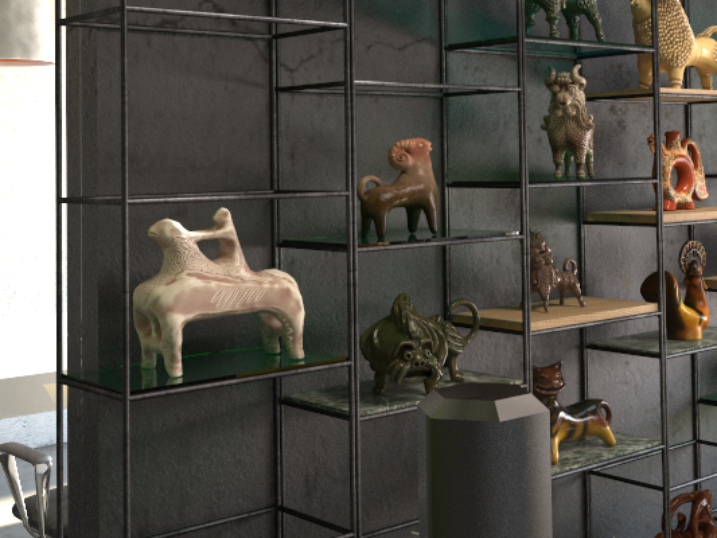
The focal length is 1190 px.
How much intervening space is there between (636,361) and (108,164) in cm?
172

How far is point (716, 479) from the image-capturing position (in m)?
3.66

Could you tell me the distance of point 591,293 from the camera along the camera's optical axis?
3263mm

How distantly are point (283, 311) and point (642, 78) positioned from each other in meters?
1.39

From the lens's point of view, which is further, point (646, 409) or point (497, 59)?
point (646, 409)

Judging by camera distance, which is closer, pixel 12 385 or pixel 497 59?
pixel 12 385

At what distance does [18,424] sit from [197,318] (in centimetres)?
40

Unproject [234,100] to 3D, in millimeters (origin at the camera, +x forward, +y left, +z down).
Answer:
(2522, 262, -358)

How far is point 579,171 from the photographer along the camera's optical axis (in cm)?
287

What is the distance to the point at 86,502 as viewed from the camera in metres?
2.44

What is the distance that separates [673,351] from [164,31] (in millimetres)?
1546

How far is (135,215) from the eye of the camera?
2401 millimetres

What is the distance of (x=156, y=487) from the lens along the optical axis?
2476 millimetres

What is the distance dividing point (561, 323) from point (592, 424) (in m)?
0.33

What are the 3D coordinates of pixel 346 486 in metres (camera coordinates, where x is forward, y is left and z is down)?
(2.77, 0.02, 0.48)

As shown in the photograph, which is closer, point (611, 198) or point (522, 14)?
point (522, 14)

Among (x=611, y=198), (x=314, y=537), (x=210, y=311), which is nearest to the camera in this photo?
(x=210, y=311)

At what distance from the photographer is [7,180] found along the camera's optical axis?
90.7 inches

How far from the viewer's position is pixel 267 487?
104 inches

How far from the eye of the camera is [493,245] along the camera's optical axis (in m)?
3.02

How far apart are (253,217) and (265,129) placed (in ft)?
0.62

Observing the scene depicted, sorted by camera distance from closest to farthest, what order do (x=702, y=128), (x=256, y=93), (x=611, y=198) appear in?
(x=256, y=93) < (x=611, y=198) < (x=702, y=128)

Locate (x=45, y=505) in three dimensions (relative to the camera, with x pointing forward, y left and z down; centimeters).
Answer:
(240, 59, 44)
